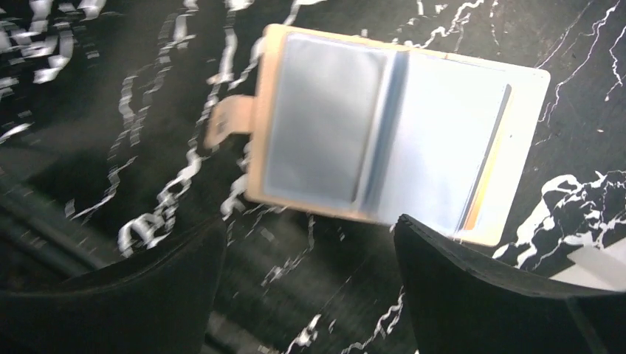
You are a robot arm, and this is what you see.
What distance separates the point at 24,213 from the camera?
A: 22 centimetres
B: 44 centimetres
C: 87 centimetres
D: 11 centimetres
A
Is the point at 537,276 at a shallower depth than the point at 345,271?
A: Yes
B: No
A
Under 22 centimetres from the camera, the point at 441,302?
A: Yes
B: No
A
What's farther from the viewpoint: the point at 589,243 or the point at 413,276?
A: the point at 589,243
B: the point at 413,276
A
